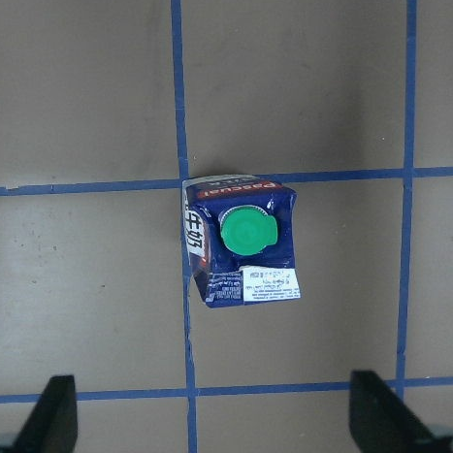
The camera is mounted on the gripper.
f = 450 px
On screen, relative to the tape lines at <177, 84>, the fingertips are lower.
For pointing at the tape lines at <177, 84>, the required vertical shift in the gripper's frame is up.
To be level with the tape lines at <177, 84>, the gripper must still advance 32.6 centimetres.
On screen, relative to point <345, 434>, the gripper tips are higher.
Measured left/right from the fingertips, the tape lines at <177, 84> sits 1.3 centimetres left.
